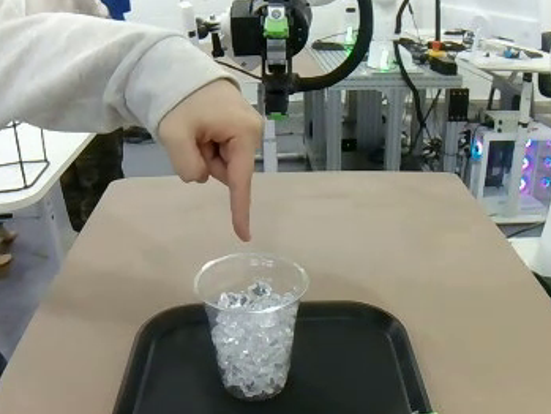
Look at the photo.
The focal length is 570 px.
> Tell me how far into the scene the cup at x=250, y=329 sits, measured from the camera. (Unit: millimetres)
424 millimetres from the camera.
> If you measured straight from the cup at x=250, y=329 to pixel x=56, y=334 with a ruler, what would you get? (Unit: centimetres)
Just about 25.2 centimetres.
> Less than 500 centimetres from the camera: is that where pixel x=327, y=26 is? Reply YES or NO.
YES
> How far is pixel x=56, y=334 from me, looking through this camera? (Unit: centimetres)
The depth is 55.7 centimetres.
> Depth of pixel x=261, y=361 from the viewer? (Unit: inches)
I'd estimate 17.5 inches.
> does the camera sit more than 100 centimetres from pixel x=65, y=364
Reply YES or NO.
NO
